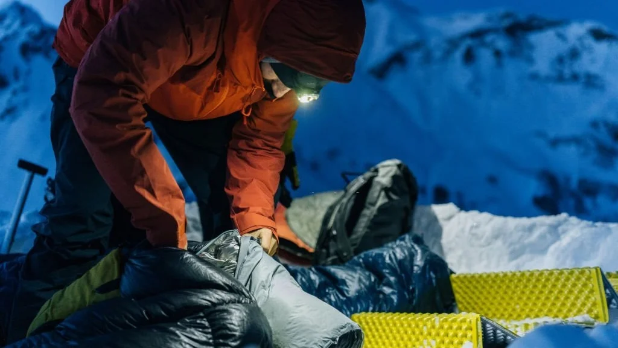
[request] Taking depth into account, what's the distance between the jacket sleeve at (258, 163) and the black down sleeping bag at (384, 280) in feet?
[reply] Roughly 2 feet.
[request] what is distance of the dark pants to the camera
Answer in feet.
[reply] Roughly 8 feet.
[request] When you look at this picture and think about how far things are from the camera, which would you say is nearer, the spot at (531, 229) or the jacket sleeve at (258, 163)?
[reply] The jacket sleeve at (258, 163).
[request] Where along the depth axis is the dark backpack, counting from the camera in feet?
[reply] Roughly 11 feet.
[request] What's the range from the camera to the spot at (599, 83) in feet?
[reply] Roughly 11 feet.
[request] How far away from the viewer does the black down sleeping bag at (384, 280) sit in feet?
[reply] Roughly 8 feet.
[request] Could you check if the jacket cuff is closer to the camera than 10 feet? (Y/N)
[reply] Y.
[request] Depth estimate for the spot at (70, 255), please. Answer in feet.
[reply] Roughly 8 feet.
